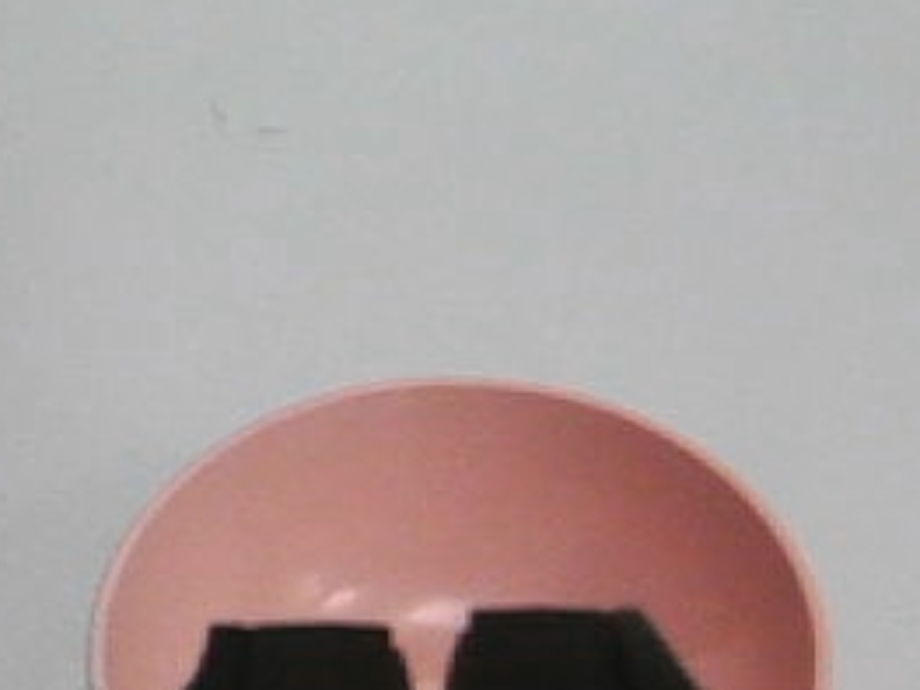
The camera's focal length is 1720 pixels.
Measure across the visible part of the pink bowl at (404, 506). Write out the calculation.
Physical size ≈ 13.4 cm
Edge pixels: (102, 585), (809, 582)
Apparent size = √((809 - 102)² + (585 - 582)²) = 707 px
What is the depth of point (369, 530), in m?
0.374
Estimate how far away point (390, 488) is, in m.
0.374
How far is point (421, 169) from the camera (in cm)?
54.4
